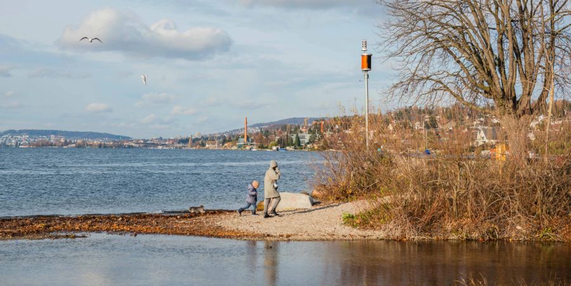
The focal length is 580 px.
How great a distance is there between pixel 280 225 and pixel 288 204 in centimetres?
377

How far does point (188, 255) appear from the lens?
549 inches

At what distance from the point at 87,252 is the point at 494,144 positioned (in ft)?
38.5

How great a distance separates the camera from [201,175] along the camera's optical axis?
59062mm

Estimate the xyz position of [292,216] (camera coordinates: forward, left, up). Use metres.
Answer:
(20.02, -0.23, -2.53)

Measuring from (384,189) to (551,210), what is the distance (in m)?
4.59

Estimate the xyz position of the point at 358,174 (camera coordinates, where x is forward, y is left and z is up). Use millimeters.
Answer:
(23891, -3018, -1293)

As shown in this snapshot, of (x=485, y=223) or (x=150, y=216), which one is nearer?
(x=485, y=223)

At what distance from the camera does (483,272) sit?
464 inches

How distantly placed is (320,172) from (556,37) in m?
10.6

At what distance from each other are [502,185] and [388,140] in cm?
389

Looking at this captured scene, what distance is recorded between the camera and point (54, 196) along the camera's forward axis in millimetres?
35344

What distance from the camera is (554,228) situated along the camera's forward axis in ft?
52.4

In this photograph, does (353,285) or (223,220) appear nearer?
(353,285)

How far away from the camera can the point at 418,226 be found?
15961 mm

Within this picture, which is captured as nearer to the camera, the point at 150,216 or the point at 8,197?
the point at 150,216

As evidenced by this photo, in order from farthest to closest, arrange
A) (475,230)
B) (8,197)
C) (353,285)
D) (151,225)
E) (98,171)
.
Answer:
1. (98,171)
2. (8,197)
3. (151,225)
4. (475,230)
5. (353,285)

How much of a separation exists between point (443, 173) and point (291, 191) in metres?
21.2

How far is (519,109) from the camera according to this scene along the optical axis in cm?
1900

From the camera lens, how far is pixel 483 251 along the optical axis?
1407 centimetres

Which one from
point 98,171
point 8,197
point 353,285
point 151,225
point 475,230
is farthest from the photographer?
point 98,171

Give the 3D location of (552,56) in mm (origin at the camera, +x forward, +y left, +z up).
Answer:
(18953, -8737, 2809)

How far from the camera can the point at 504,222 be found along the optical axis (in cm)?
1611
